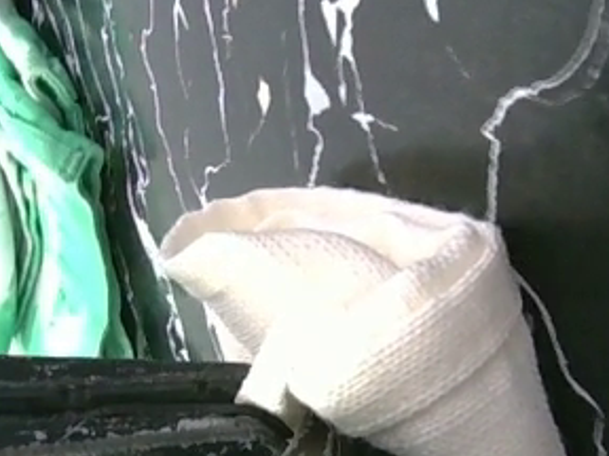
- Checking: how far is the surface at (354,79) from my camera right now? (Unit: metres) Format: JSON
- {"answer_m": 0.130}
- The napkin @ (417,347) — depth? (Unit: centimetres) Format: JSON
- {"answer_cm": 9.5}
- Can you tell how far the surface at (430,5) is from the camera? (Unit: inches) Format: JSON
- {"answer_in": 4.3}
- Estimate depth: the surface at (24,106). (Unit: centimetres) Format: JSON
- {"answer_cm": 29.3}
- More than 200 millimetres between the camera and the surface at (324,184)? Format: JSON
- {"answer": false}
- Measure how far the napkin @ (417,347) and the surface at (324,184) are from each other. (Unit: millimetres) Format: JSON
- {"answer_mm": 59}
